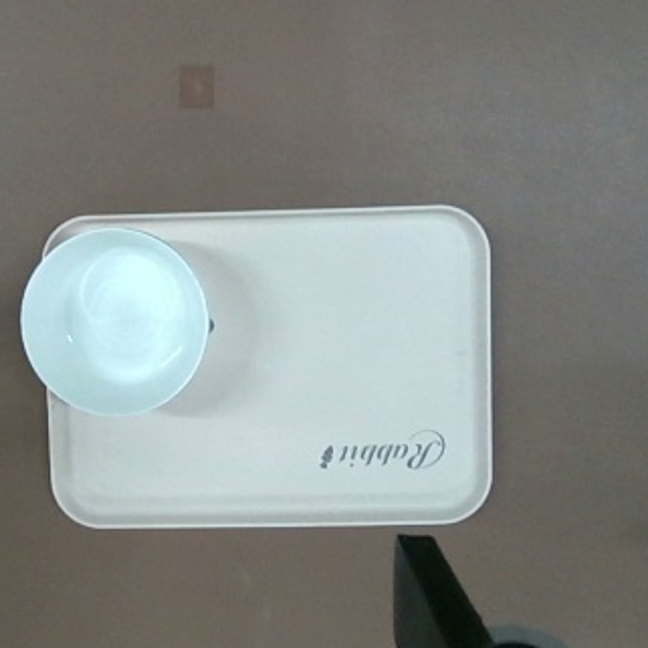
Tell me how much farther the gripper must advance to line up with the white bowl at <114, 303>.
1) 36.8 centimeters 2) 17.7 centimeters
1) 36.8 centimeters

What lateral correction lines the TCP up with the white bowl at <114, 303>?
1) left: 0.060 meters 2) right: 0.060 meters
1) left: 0.060 meters

